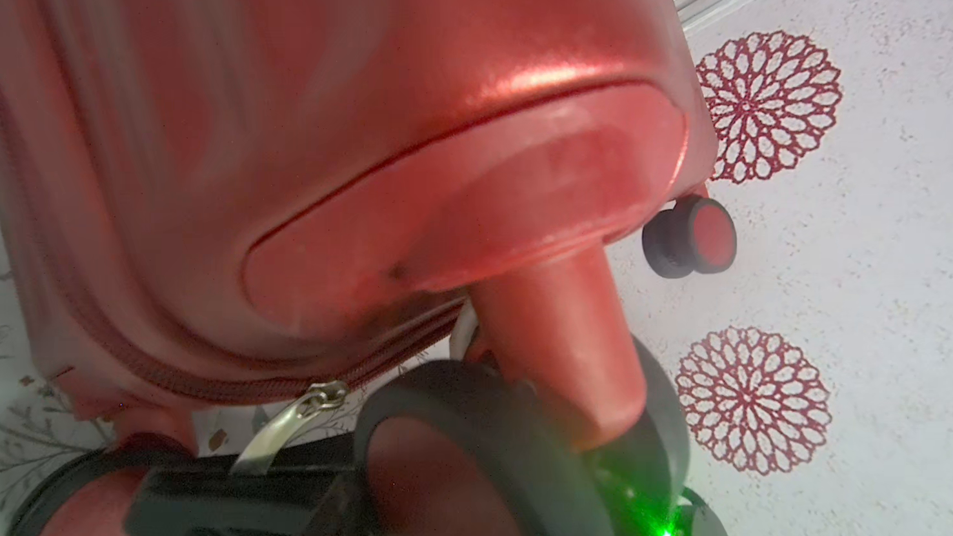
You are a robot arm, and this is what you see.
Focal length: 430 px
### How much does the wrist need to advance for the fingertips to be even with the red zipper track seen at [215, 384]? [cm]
Looks like 4 cm.

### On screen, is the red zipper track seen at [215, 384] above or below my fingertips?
In the photo, the red zipper track seen at [215, 384] is above the fingertips.

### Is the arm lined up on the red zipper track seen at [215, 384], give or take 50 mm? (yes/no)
no

